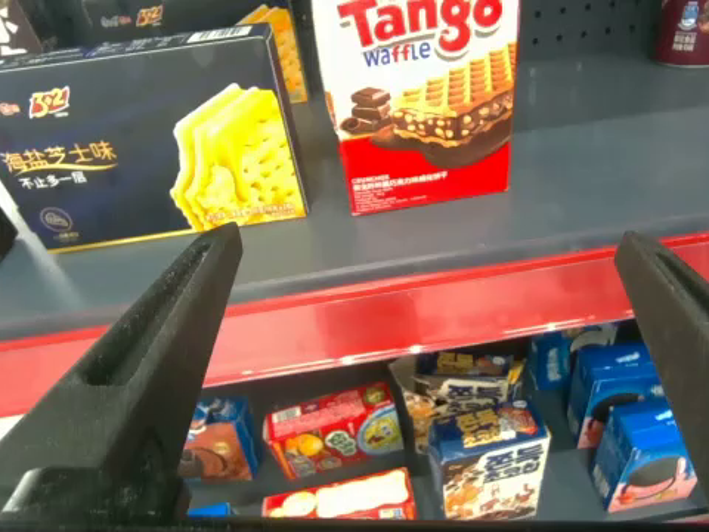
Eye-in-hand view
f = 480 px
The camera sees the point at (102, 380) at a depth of 0.083 m.
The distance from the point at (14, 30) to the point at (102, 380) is 0.392 m.
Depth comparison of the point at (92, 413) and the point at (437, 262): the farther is the point at (437, 262).
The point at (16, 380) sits 0.267 m from the camera.
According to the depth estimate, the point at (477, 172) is 0.275 m from the camera.
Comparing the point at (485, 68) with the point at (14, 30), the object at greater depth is the point at (14, 30).
